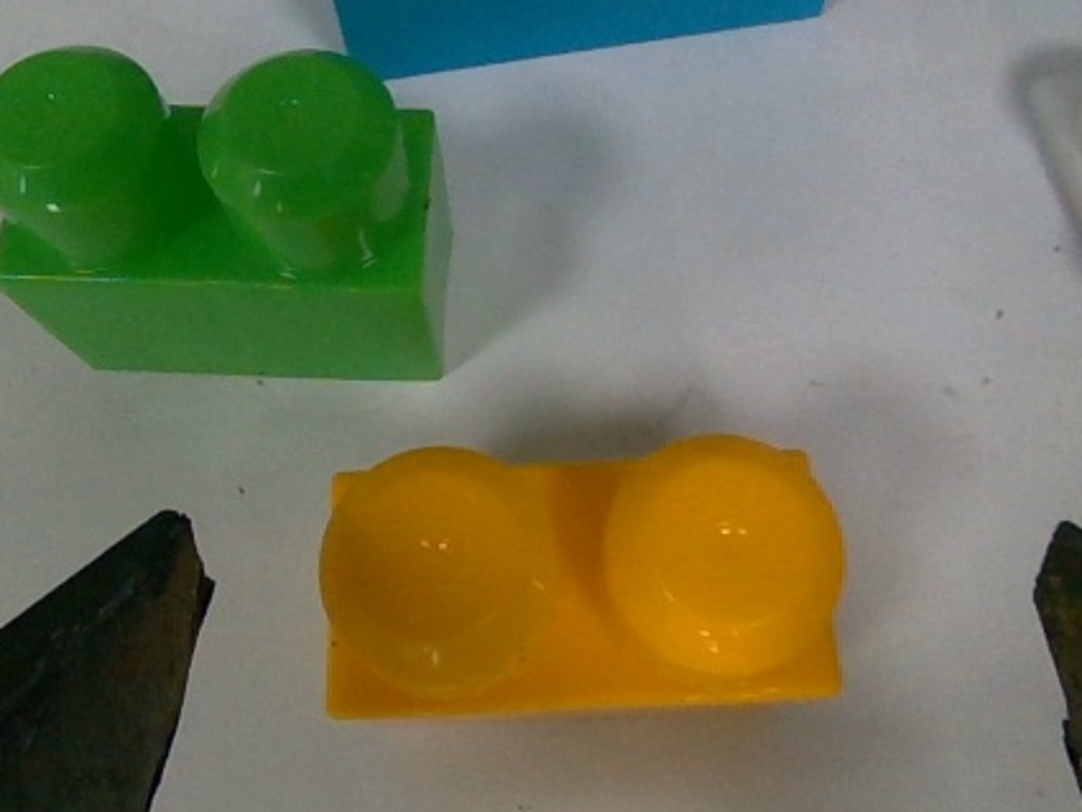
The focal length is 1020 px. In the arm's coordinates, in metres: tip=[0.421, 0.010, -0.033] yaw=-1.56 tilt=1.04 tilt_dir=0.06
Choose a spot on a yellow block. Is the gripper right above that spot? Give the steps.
Yellow block: at (580, 583)
Spot straight below the gripper: (611, 578)
Error right in the picture ~ -0.004 m
Error up in the picture ~ 0.004 m
Picture right, in the arm's axes = (cos(yaw), sin(yaw)) = (cos(-1.56), sin(-1.56)) = (0.011, -1.000)
Picture up, in the arm's axes = (-sin(yaw), cos(yaw)) = (1.000, 0.011)
Move = error right * picture right + error up * picture up = -0.004 * (0.011, -1.000) + 0.004 * (1.000, 0.011) = (0.004, 0.004) m
New position = tip + move = (0.421, 0.010) + (0.004, 0.004) = (0.425, 0.014) m
Length of the move = sqrt(0.004**2 + 0.004**2) = 0.006 m
Lined up (within 0.02 m)? 0.006 < 0.02, so yes
